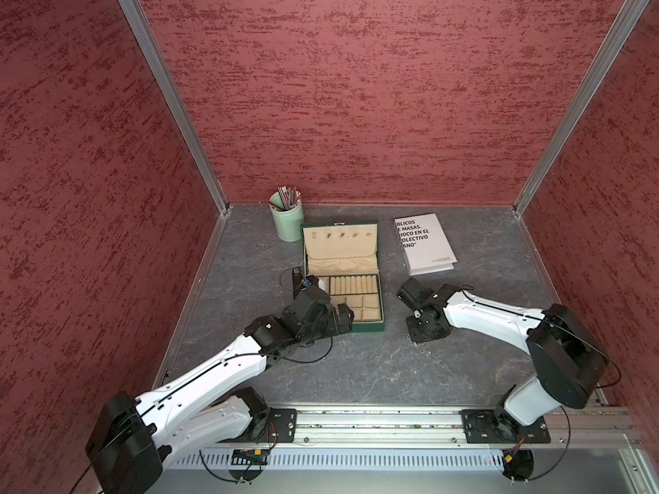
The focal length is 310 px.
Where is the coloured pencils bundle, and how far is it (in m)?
(289, 197), 1.061 m
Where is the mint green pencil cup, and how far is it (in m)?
(289, 223), 1.032 m
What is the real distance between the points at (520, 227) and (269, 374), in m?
1.04
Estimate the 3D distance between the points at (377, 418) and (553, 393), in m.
0.44
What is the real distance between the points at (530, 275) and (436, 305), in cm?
58.9
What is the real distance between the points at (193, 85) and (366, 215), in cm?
69.6
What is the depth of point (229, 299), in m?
0.97
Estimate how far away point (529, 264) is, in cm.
107.2
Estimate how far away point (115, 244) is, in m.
0.72
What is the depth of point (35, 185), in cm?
53.9
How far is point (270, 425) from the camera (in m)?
0.75
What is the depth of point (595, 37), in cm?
81.2
